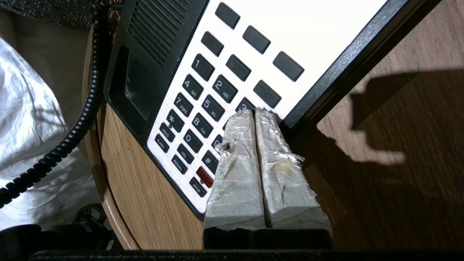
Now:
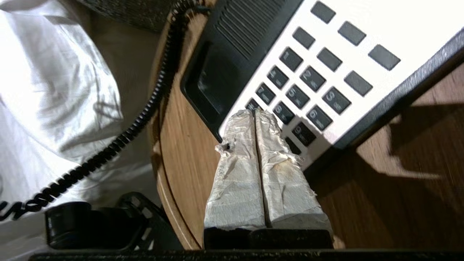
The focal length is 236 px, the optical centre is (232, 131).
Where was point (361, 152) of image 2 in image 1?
hidden
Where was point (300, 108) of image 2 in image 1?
[215, 119]
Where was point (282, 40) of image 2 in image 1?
[192, 46]
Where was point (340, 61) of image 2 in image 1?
[249, 70]
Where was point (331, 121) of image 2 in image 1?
hidden
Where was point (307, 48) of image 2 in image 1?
[217, 55]
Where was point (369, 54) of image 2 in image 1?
[273, 62]
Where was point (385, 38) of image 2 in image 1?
[288, 45]
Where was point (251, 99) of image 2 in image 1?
[171, 110]
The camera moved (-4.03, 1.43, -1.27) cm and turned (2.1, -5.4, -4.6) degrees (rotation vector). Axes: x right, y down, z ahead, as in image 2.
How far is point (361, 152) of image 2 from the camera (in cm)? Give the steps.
Match in image 1: hidden, so can't triangulate
Depth ≈ 17.5 cm
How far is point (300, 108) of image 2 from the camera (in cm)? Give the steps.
Match in image 1: (215, 119)
Lens distortion: small
Without the rotation = (215, 119) rotated by (-2.1, 5.4, 4.6) degrees = (238, 127)
Parallax in x = 238 - 300 = -62 px
Pixels from centre = 238 - 232 = 6 px
Depth = (focal length · move right - pixels from centre · move ahead) / parallax = (236 · (-4.03) - 6 · (-1.27)) / (-62) = (-951.08 - (-7.62)) / (-62) = -943.46 / (-62) = 15.2 cm
